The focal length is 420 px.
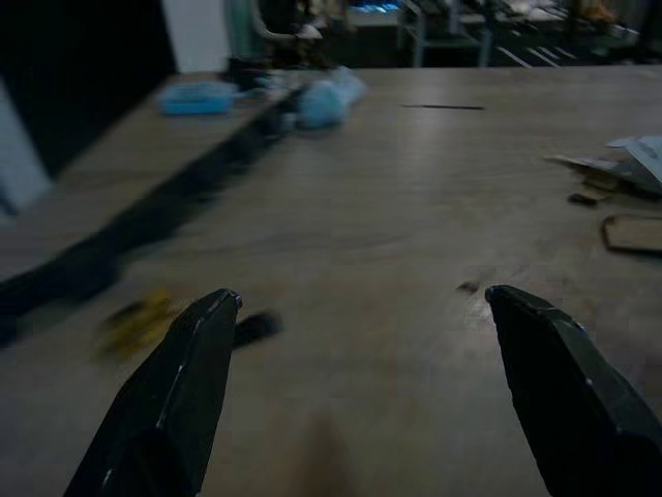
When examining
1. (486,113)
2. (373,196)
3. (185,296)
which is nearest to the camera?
(185,296)

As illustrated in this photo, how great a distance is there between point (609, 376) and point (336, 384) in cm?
14.6

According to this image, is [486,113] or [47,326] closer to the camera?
[47,326]

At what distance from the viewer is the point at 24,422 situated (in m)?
0.192

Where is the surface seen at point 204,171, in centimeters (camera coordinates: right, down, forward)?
(-10.4, -5.9, 33.7)

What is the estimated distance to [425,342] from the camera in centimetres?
22.1

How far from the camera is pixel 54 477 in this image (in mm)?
172

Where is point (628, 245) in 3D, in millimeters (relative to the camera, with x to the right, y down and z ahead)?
(192, 0, 281)

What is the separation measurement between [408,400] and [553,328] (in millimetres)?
125

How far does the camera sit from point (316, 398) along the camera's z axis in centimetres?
19.7

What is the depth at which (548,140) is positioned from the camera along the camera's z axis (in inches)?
16.84

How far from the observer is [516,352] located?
0.095 metres

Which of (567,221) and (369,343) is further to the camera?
(567,221)

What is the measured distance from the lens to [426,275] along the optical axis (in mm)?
264

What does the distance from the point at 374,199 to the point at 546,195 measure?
0.137 meters

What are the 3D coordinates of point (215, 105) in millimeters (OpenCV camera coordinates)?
(-144, -168, 508)

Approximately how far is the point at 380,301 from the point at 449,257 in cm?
6.3

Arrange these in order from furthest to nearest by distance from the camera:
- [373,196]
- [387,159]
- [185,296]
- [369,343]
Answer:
1. [387,159]
2. [373,196]
3. [185,296]
4. [369,343]

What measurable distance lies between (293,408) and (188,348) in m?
0.127

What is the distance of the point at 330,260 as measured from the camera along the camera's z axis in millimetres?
280

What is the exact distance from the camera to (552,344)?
0.262 feet

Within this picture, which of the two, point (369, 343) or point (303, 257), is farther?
point (303, 257)

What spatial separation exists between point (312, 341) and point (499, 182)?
0.226m
